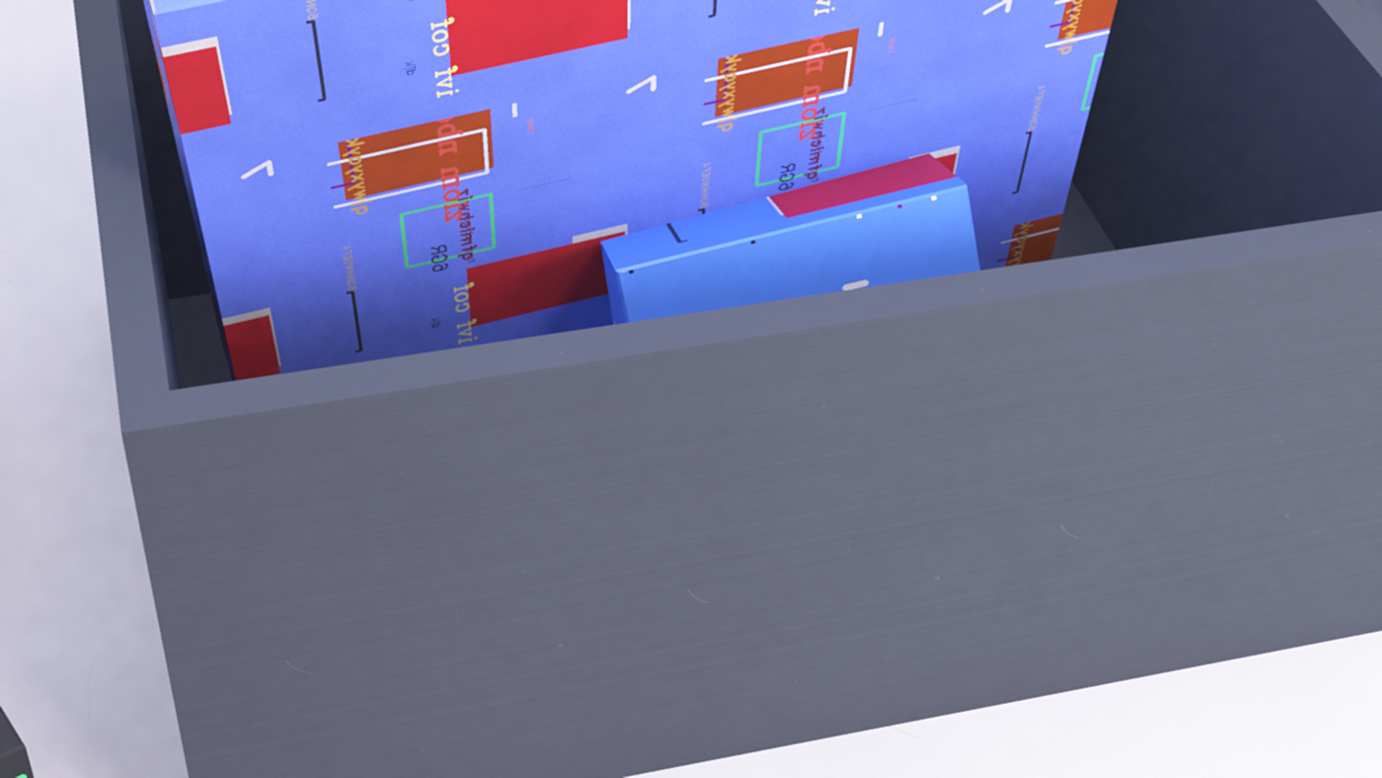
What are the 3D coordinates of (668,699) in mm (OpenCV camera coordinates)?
(-6, 90, 640)

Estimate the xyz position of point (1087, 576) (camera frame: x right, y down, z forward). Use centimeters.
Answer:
(11.8, 5.6, 65.2)

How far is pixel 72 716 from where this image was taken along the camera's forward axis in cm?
66.9

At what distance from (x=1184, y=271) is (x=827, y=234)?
0.345ft

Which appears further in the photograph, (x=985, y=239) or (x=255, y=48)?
(x=985, y=239)

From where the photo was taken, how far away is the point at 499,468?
21.98 inches

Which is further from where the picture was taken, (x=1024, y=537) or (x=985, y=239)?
(x=985, y=239)

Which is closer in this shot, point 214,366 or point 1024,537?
point 1024,537

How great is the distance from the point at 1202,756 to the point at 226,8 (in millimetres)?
366

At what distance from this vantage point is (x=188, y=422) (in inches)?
20.52

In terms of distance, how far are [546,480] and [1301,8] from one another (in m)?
0.293

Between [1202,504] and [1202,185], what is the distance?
0.543 feet

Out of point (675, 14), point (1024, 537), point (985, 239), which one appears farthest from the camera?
point (985, 239)

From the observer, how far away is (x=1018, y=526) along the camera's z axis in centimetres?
62.8

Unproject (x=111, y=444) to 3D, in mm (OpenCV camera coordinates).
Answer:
(-199, 19, 756)

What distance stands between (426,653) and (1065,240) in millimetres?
358

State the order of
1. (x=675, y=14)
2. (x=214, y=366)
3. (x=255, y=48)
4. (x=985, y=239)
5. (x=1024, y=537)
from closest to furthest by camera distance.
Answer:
1. (x=255, y=48)
2. (x=675, y=14)
3. (x=1024, y=537)
4. (x=985, y=239)
5. (x=214, y=366)

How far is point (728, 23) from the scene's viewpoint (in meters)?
0.595

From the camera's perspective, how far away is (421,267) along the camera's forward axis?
24.90 inches

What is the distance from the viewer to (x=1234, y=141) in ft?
2.430

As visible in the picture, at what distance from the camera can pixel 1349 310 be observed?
603mm

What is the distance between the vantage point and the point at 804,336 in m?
0.555

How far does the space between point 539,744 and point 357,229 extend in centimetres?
15.8
